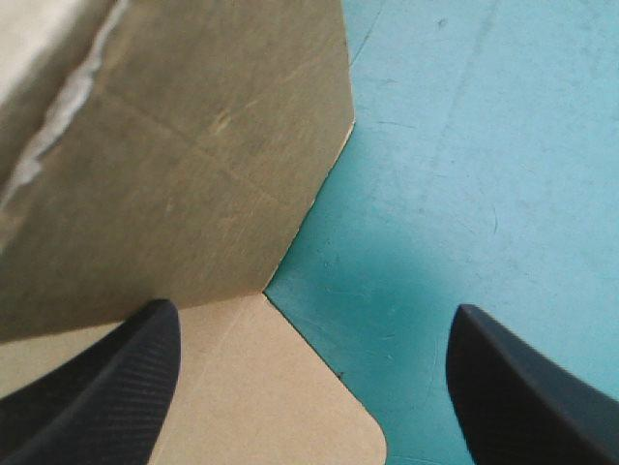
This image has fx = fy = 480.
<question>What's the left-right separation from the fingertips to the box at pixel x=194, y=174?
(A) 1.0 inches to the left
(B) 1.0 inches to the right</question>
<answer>(A)</answer>
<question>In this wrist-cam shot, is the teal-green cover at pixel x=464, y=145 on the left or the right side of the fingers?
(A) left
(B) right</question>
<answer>(B)</answer>
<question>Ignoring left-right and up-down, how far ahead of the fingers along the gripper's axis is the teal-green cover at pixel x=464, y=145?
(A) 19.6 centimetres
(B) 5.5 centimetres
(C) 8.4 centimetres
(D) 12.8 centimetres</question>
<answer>(D)</answer>
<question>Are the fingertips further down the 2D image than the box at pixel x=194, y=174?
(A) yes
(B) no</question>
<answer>(A)</answer>
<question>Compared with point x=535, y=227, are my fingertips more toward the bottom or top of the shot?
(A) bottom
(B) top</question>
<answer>(A)</answer>
